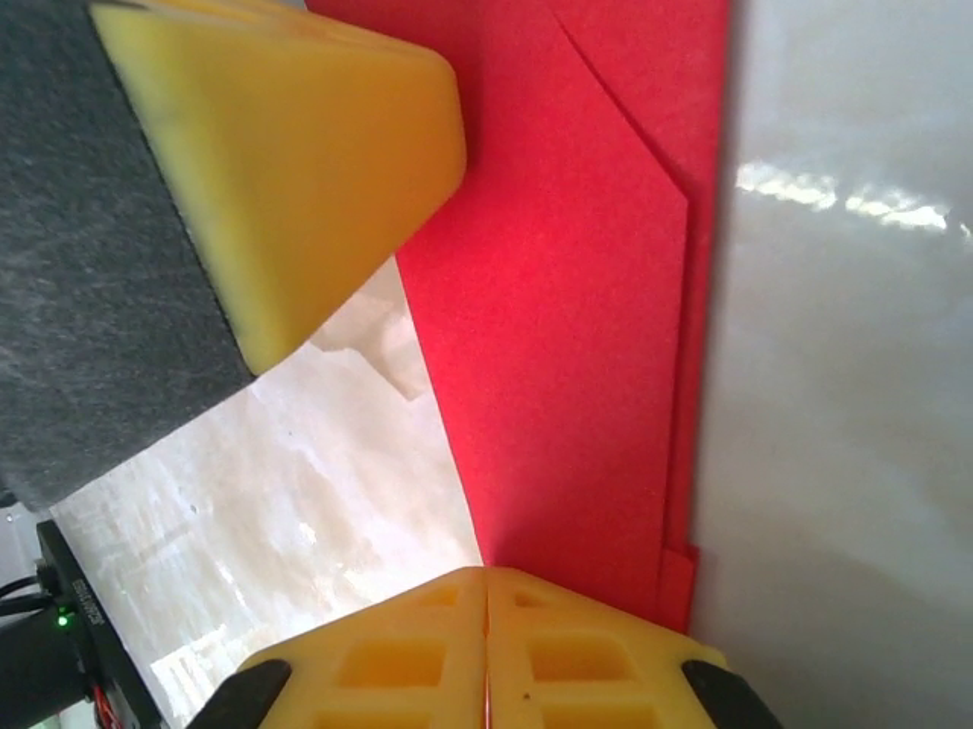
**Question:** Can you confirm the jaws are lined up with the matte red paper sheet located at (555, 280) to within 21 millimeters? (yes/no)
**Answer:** no

